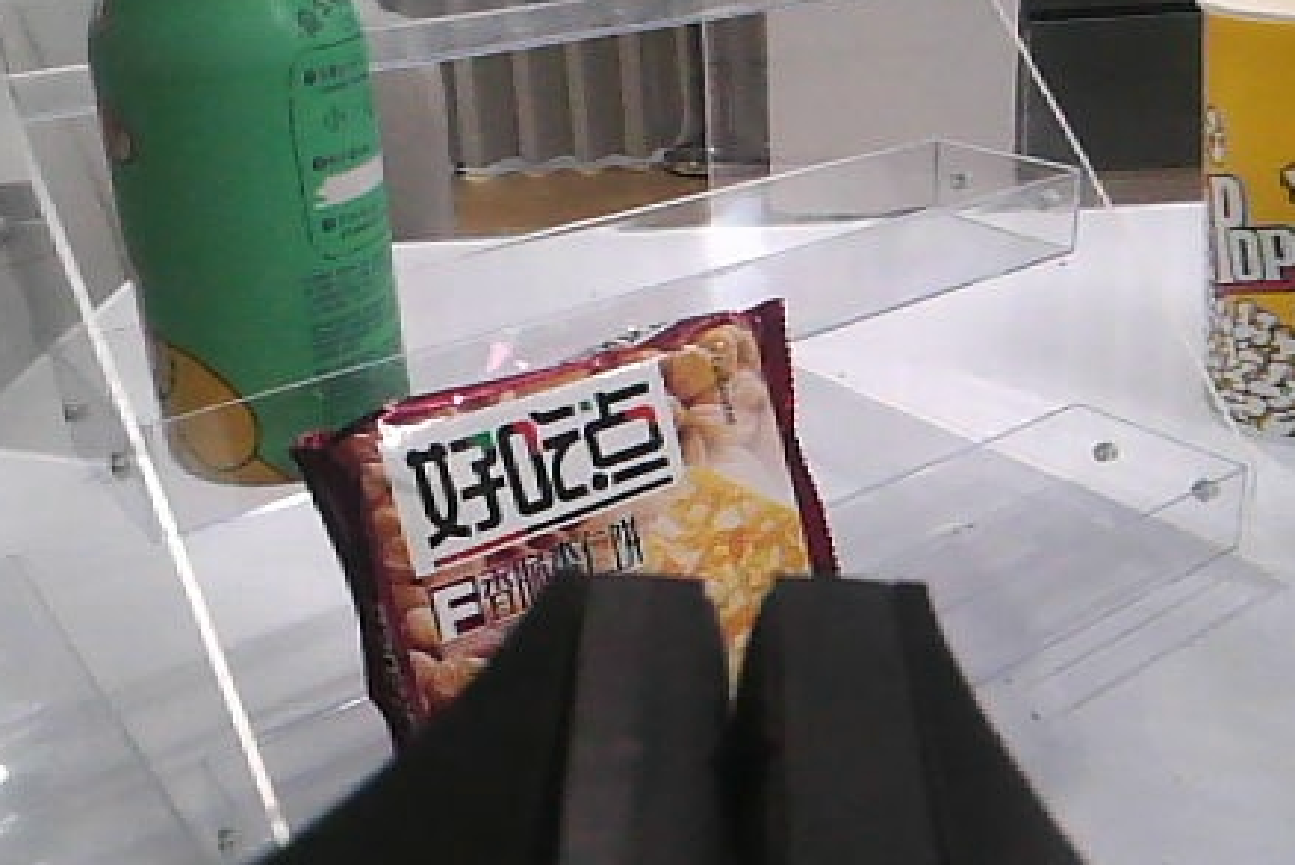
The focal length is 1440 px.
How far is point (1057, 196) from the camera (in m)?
0.53
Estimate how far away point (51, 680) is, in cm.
47.8
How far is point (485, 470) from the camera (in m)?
0.35
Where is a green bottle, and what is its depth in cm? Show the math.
Pixel: (228, 60)
Edges: (102, 113), (367, 68)
Apparent size = √((367 − 102)² + (113 − 68)²) = 269 px
Real size ≈ 6.2 cm
Depth = focal length × real size / apparent size = 1440 × 6.2 / 269 = 33.2 cm
